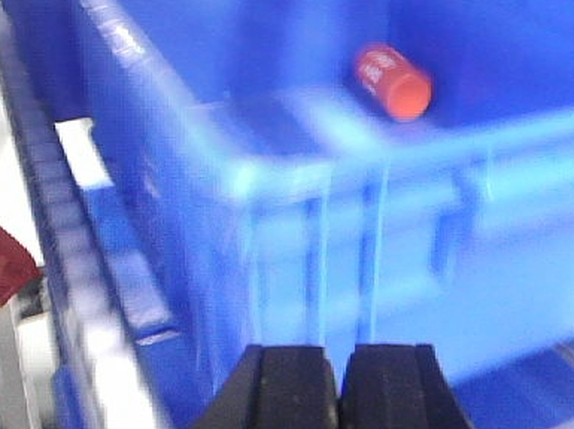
- Which one is deeper in the image, the point at (480, 157) or the point at (73, 96)? Tell me briefly.
- Farther: the point at (73, 96)
- Say the depth of the point at (242, 192). Roughly is fine. Tell me briefly.
- Looks like 29 cm.
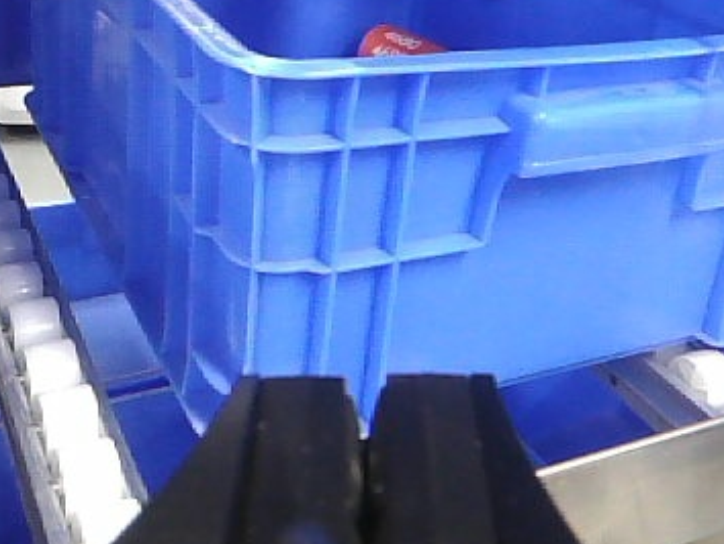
- Which one is deeper in the image, the point at (170, 144) or the point at (405, 457)? Tell me briefly.
- Farther: the point at (170, 144)
- Say the depth of the point at (60, 354). Roughly is fine. Tell me briefly.
- Looks like 44 cm.
